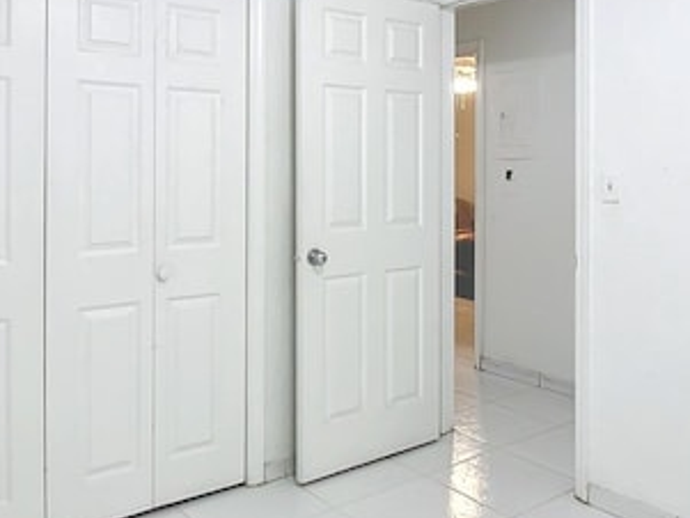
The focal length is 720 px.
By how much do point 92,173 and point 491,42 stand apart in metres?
2.81

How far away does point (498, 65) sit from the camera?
438 cm

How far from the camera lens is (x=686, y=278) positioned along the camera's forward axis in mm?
2469

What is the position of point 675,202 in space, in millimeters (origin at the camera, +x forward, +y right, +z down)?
(2463, 1140, -200)

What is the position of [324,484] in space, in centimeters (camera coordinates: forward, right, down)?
(306, -8, 88)

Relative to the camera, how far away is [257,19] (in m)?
2.79

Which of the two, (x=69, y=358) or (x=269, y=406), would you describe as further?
(x=269, y=406)

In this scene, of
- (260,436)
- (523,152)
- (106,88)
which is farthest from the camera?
(523,152)

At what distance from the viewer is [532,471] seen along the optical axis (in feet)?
10.4

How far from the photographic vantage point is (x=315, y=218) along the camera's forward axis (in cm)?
296

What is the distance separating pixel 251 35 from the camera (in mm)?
2802

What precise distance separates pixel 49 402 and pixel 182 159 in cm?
94

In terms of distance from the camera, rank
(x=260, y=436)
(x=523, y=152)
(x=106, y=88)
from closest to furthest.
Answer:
(x=106, y=88) → (x=260, y=436) → (x=523, y=152)

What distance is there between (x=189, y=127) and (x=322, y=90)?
0.56 m

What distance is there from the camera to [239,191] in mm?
2881

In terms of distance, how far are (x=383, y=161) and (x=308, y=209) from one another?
0.44 metres

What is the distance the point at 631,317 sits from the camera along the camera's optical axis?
2651mm

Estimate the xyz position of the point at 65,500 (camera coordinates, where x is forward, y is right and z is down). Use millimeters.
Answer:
(2636, -942, 795)

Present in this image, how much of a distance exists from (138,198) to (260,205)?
486 millimetres

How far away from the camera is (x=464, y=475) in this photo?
3.13 metres

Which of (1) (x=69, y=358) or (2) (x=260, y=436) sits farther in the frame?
(2) (x=260, y=436)

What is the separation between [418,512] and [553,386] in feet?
5.58

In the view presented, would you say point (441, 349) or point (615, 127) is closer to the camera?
point (615, 127)
